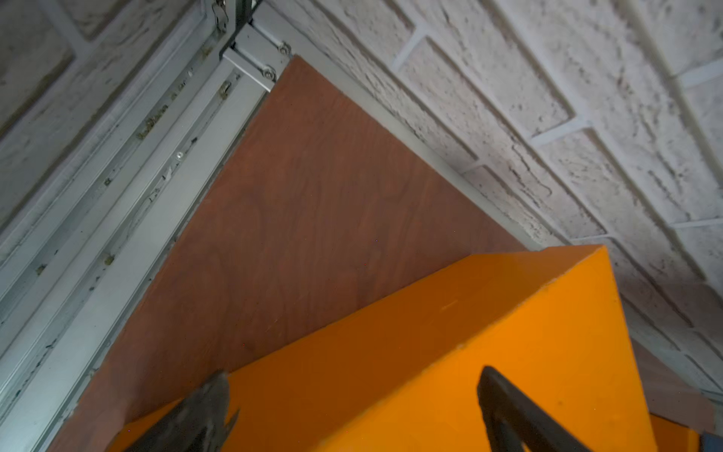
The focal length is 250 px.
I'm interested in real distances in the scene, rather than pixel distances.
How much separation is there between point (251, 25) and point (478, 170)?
27.7 cm

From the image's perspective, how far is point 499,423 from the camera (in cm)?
8.1

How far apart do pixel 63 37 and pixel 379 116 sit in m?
0.23

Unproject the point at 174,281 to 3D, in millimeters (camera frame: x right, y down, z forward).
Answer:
(-126, 32, 176)

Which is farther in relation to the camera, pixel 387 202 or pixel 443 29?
pixel 387 202

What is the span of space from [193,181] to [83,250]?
81mm

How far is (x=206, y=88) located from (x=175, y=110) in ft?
0.10

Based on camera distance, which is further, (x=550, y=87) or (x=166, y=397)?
(x=550, y=87)

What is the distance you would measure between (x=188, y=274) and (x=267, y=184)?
8.4 centimetres

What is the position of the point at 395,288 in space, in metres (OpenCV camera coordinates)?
(0.038, 0.052, 0.251)

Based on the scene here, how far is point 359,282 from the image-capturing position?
0.23 m

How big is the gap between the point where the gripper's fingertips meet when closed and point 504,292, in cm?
11.3

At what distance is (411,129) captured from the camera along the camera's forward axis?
29.6 cm

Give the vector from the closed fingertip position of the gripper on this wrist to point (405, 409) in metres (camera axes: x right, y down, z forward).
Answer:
(0.019, 0.014, 0.003)

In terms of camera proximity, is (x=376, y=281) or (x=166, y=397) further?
(x=376, y=281)

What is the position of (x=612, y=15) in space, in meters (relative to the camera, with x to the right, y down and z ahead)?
(0.155, -0.123, 0.154)

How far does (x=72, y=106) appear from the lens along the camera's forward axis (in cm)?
16.1

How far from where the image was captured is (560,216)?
31.7 centimetres

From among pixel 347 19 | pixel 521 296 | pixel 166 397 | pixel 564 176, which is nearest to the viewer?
pixel 521 296

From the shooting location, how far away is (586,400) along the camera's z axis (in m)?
0.16

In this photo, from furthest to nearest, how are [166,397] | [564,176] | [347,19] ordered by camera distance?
[564,176] > [347,19] > [166,397]

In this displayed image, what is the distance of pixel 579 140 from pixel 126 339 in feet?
1.25

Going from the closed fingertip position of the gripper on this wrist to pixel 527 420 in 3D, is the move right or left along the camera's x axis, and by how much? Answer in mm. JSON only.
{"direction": "right", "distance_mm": 45}

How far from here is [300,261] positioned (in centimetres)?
21.4

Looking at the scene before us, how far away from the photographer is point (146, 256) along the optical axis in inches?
7.22

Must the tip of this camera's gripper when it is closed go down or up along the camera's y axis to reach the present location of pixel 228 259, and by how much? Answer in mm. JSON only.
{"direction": "up", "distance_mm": 32}

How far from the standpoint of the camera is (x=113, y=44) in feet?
0.54
